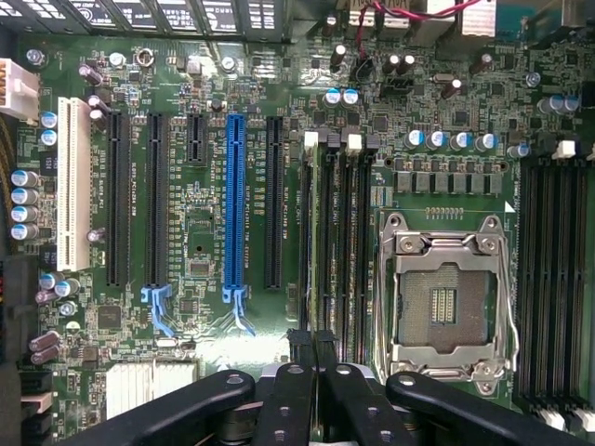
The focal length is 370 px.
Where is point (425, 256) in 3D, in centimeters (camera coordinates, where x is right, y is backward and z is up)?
(7.0, -19.8, -1.6)

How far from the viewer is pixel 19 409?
0.562ft

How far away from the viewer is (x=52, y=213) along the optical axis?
0.193m

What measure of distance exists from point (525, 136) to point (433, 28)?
8.3 centimetres

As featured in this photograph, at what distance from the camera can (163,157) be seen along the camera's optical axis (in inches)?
7.68

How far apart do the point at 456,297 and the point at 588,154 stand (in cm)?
10.4

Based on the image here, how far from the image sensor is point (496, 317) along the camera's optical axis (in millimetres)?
206

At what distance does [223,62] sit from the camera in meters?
0.197

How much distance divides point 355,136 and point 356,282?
0.079 meters

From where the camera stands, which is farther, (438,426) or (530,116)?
(530,116)

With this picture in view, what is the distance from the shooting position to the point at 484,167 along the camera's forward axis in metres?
0.206

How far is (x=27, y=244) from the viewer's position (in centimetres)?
19.1

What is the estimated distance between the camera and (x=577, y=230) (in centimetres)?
20.8

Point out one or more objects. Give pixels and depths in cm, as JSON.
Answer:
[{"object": "CPU socket", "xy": [444, 303], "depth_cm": 20.4}, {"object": "motherboard", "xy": [195, 214], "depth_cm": 19.8}]

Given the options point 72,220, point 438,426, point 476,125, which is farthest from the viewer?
point 476,125

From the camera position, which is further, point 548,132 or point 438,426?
point 548,132

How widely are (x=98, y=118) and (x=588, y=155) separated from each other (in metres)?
0.259

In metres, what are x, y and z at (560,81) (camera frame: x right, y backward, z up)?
(0.152, -0.209, 0.084)
